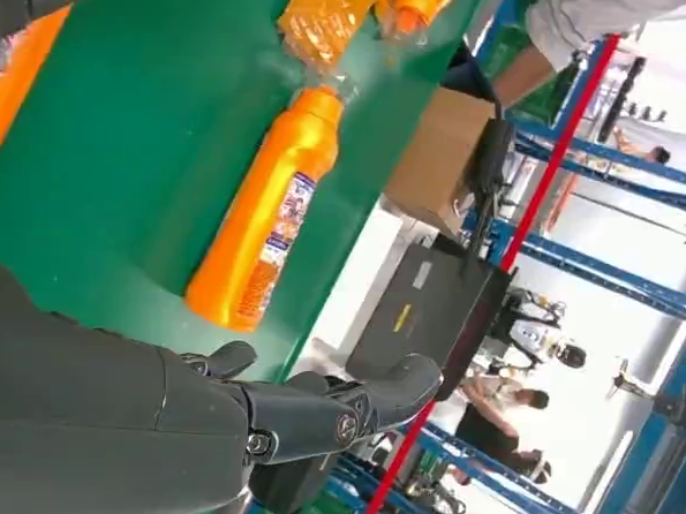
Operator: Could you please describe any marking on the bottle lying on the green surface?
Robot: It has a printed label with colourful pictures and small text.
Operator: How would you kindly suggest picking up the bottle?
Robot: Grip gently around its middle.
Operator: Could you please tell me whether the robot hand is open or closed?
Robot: The hand looks open, with nothing held between its fingers.
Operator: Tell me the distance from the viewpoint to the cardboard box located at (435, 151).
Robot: roughly 856 millimeters
